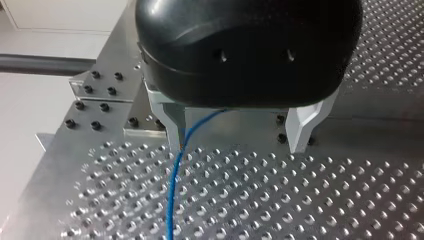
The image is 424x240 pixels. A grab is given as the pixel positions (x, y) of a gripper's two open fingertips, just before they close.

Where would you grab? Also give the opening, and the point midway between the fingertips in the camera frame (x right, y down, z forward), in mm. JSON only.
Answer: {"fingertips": [[114, 124], [148, 127]], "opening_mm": 39, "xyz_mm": [-96, -4, 348]}

